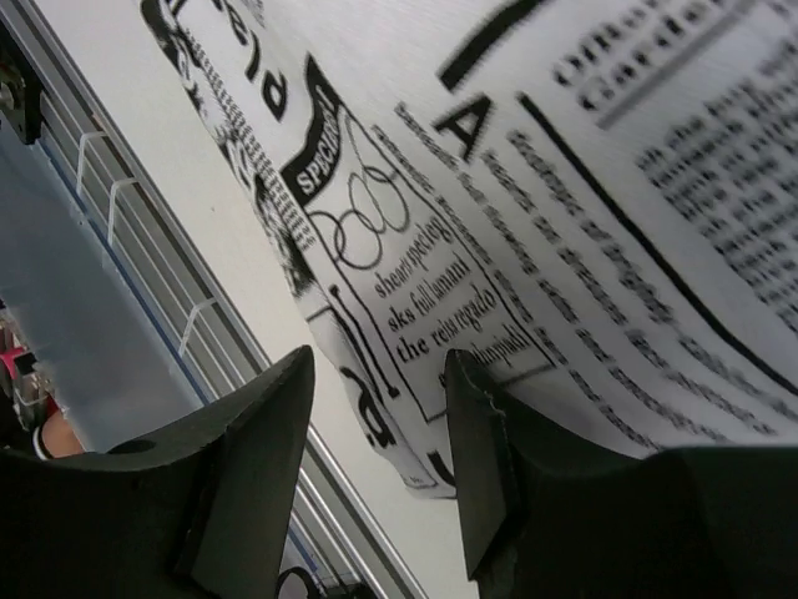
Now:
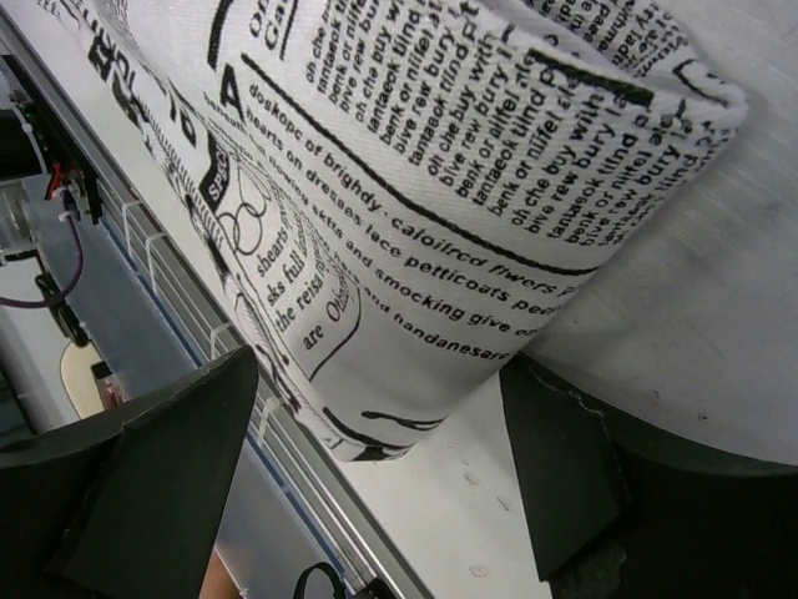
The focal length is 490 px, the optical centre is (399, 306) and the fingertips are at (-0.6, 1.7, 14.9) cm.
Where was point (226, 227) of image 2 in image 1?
[321, 229]
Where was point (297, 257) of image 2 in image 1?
[430, 290]
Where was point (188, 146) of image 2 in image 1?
[268, 117]
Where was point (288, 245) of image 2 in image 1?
[417, 274]
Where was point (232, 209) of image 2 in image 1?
[334, 210]
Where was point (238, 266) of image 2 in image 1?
[340, 277]
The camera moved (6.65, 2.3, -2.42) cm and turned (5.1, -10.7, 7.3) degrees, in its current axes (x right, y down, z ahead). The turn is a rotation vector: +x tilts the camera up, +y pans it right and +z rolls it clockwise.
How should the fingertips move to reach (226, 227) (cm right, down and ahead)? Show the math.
Match in image 1: (321, 229)
Lens distortion: small
Without the rotation = (321, 229) rotated by (-5.1, 10.7, -7.3) degrees = (407, 278)
Disparity in x = 407 - 226 = 181 px
Pixels from centre = 407 - 399 = 8 px
Depth = (focal length · move right - pixels from centre · move ahead) / disparity = (490 · 6.65 - 8 · (-2.42)) / 181 = (3258.5 - (-19.36)) / 181 = 3277.86 / 181 = 18.1 cm
Right of the camera = (x - centre x) · depth / focal length = (226 - 399) · 18.1 / 490 = -6.4 cm
Down from the camera = (y - centre y) · depth / focal length = (227 - 306) · 18.1 / 490 = -2.9 cm
Offset = (right, down, depth) - fingertips = (-6.4, -2.9, 18.1) - (-0.6, 1.7, 14.9) = (-5.8, -4.6, 3.2) cm
Between the fingers? no
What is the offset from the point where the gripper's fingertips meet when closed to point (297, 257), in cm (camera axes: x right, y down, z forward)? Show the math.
Match in image 1: (430, 290)
Lens distortion: small
Without the rotation = (430, 290) rotated by (-5.1, 10.7, -7.3) degrees = (524, 324)
Disparity in x = 524 - 297 = 227 px
Pixels from centre = 524 - 399 = 125 px
Depth = (focal length · move right - pixels from centre · move ahead) / disparity = (490 · 6.65 - 125 · (-2.42)) / 227 = (3258.5 - (-302.5)) / 227 = 3561 / 227 = 15.7 cm
Right of the camera = (x - centre x) · depth / focal length = (297 - 399) · 15.7 / 490 = -3.3 cm
Down from the camera = (y - centre y) · depth / focal length = (257 - 306) · 15.7 / 490 = -1.6 cm
Offset = (right, down, depth) - fingertips = (-3.3, -1.6, 15.7) - (-0.6, 1.7, 14.9) = (-2.7, -3.3, 0.8) cm
Between the fingers? no
